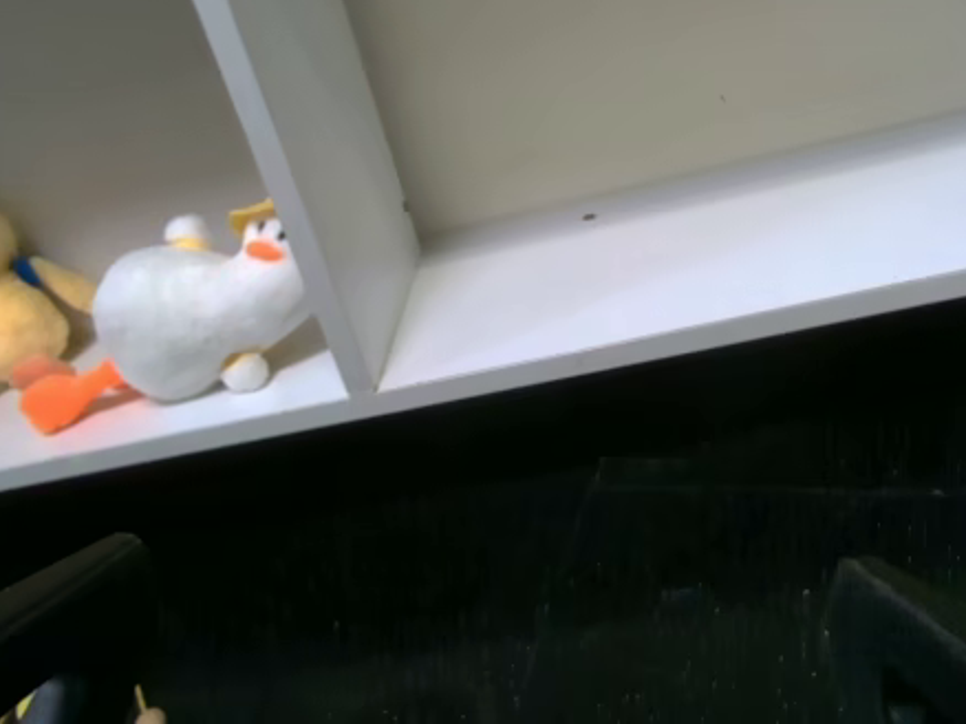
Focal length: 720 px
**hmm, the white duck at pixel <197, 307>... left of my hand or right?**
Easy: left.

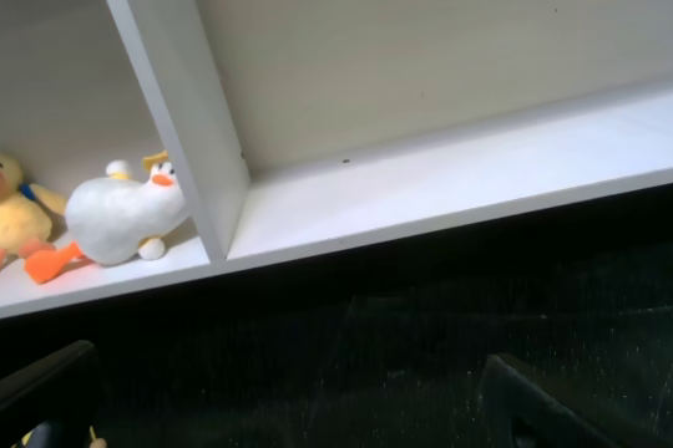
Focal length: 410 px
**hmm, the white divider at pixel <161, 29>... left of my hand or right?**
Easy: left.

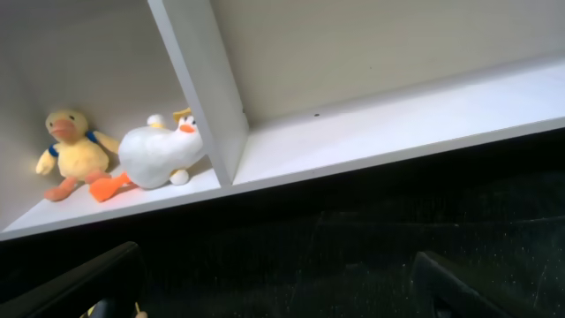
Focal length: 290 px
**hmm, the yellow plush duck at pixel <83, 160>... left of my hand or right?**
Easy: left.

